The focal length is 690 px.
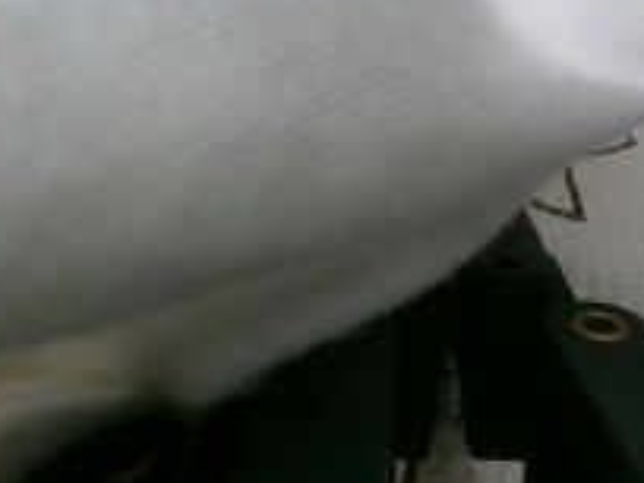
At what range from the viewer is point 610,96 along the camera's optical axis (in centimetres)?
7.4

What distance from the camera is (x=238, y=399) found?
0.224 feet

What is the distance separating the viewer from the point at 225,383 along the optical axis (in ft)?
0.220

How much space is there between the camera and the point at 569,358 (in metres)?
0.064

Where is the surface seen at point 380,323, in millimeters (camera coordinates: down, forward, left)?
(9, 74, -6)

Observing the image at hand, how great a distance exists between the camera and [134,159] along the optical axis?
5.7 cm

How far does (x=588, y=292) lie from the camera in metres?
0.169

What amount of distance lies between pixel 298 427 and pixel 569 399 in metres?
0.025

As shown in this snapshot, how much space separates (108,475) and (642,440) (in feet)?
0.144

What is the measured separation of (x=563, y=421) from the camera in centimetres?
6.4

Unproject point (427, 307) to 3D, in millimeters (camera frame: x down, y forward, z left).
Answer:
(8, 80, -12)

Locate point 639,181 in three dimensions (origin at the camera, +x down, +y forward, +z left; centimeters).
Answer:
(-1.7, 18.7, -9.0)

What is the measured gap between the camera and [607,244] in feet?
0.581

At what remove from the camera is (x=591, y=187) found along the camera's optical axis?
188mm
